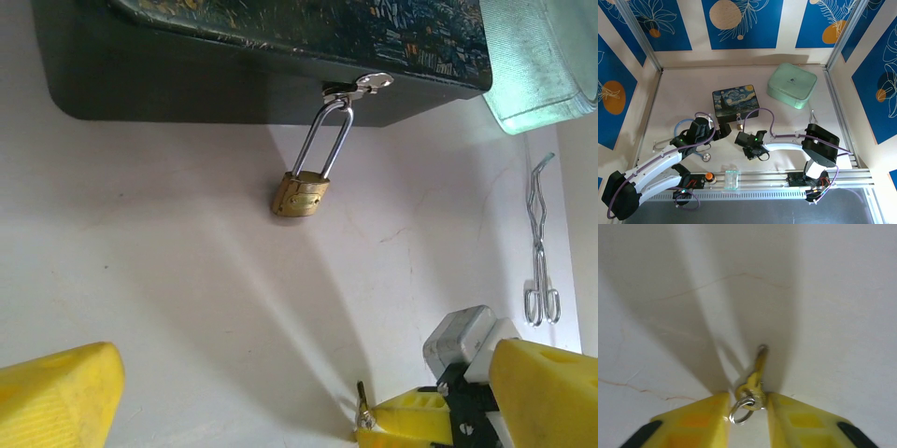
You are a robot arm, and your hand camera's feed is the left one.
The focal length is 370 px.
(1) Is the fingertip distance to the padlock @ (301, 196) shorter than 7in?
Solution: yes
